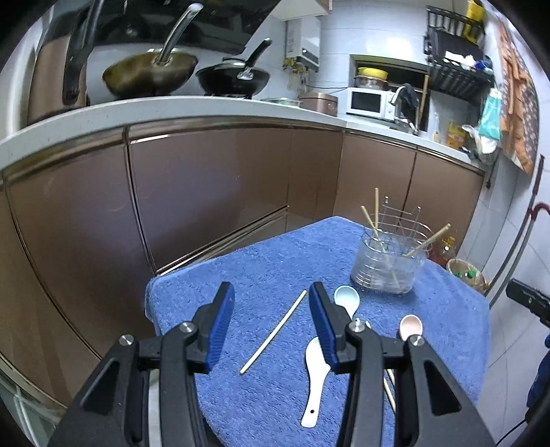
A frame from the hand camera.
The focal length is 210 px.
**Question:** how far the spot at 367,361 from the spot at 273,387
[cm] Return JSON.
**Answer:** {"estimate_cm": 22.1}

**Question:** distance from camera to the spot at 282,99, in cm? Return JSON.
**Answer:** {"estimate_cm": 106.8}

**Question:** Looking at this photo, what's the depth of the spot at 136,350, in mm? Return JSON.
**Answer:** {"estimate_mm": 61}

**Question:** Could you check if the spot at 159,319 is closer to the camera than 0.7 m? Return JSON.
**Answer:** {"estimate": true}

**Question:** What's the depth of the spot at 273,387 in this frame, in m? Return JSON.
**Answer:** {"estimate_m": 0.214}

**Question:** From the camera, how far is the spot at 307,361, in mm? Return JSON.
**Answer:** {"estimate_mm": 241}

